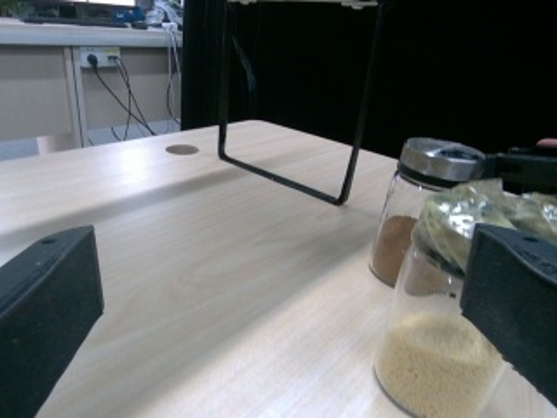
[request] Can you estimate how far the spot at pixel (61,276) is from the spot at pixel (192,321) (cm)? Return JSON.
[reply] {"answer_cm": 18.6}
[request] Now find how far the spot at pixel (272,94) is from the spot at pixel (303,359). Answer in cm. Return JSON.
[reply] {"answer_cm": 130.6}
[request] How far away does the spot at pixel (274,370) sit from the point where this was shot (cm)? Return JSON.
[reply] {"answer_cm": 21.6}
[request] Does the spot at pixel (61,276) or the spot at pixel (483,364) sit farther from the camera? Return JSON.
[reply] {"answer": "spot at pixel (483,364)"}
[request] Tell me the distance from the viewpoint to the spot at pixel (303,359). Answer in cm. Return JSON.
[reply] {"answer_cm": 22.6}
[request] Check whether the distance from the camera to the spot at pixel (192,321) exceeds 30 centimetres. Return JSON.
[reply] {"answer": false}
